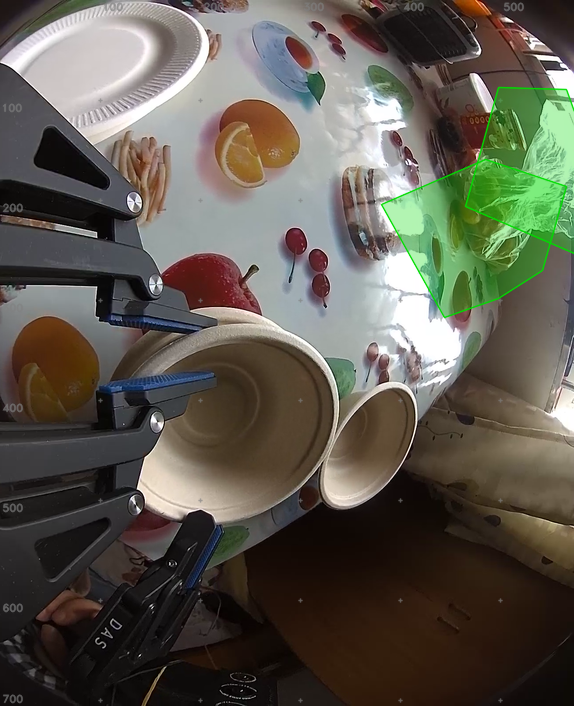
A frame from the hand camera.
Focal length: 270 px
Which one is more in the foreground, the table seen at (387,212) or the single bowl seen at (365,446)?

It's the table.

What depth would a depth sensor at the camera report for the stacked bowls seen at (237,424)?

About 18.2 centimetres.

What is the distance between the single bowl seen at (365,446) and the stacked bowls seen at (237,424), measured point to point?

Just about 16.7 centimetres.

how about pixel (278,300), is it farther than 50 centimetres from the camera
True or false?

False.

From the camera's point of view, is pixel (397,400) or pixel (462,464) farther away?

Probably pixel (462,464).

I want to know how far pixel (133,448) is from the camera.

6.7 centimetres from the camera.

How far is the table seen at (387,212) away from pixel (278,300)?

That's roughly 15.4 centimetres.

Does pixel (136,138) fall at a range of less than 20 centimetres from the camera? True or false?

True.

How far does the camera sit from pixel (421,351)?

31.7 centimetres.

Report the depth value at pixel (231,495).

Roughly 15.9 centimetres.

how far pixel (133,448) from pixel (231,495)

Approximately 11.4 centimetres.

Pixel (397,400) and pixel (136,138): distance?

My estimate is 30.7 centimetres.

